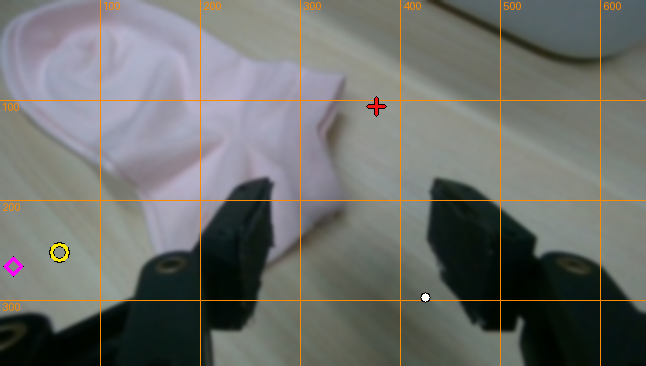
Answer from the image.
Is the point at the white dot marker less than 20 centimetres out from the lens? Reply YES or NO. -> YES
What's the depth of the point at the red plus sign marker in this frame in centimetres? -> around 15.1 centimetres
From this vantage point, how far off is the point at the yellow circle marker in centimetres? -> around 13.1 centimetres
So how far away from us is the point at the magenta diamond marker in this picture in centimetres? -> around 12.9 centimetres
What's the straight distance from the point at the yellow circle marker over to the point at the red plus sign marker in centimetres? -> around 14.4 centimetres
